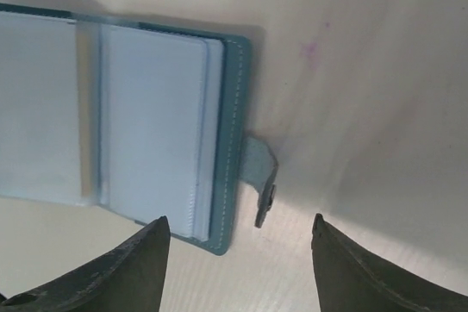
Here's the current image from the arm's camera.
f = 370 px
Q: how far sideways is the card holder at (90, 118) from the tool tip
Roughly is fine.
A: 8 cm left
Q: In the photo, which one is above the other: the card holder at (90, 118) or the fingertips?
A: the card holder at (90, 118)
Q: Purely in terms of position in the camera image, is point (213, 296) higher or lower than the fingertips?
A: lower
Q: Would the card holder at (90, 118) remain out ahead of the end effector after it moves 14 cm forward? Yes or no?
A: no
